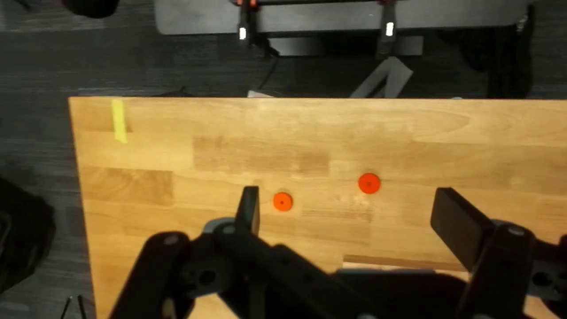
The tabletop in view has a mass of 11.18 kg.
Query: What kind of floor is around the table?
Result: dark grey, plank-like floor
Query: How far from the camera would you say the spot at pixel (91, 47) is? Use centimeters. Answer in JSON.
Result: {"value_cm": 149.1}
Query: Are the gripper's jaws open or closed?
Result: The gripper's jaws are open, with a wide gap between them.
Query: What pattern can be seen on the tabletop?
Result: wood grain in joined strips
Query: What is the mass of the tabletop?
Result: The tabletop has a mass of 11.18 kg.
